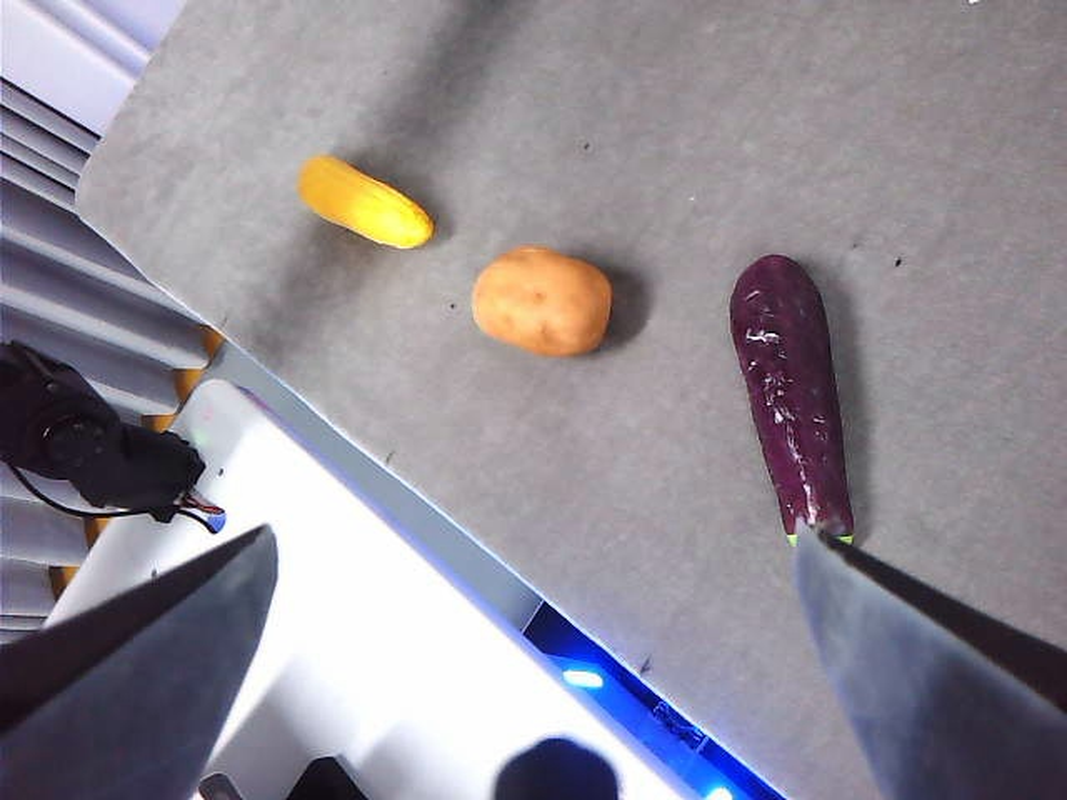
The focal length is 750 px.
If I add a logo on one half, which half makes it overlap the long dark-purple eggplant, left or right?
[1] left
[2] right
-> 2
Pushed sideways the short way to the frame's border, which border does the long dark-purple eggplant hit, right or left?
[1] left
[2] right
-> 2
